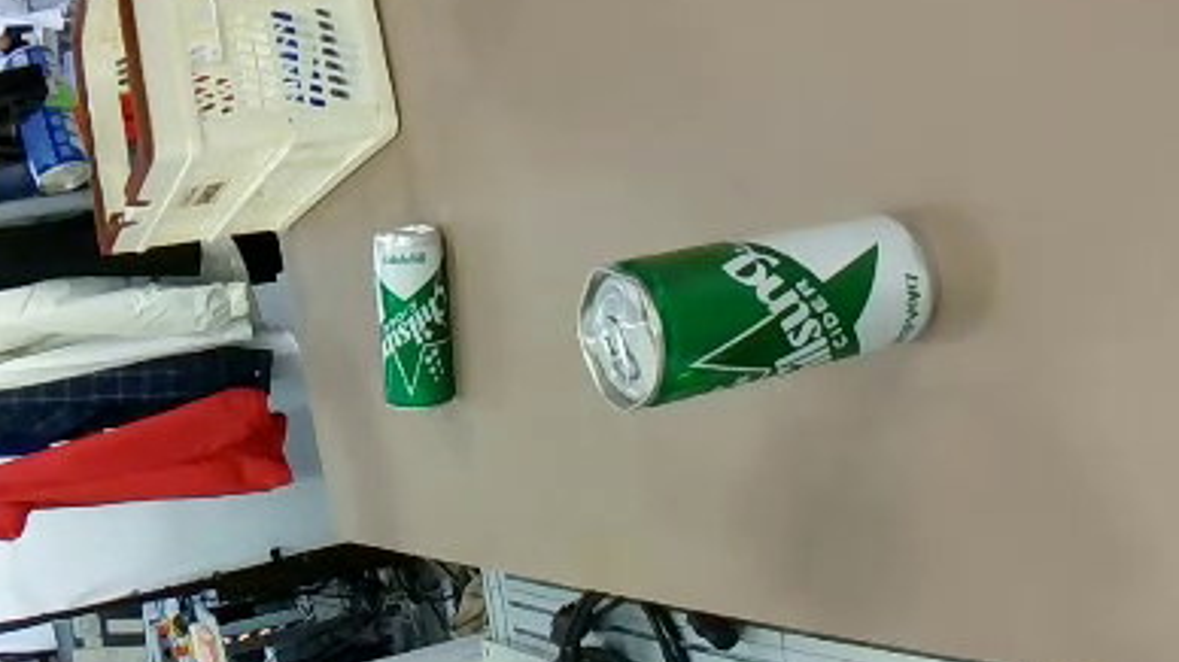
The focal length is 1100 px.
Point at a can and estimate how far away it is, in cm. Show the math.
Location: (709, 317)
Endpoints: (742, 240), (770, 377)
Size in pixels = sqrt((770 - 742)^2 + (377 - 240)^2) = 140 px
Actual size ≈ 4.9 cm
Depth = focal length * actual size / size in pixels = 1100 * 4.9 / 140 = 38.5 cm
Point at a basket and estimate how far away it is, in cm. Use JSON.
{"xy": [229, 28], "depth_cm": 80.0}
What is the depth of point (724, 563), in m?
0.56
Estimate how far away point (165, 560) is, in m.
2.76
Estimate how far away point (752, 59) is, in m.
0.46
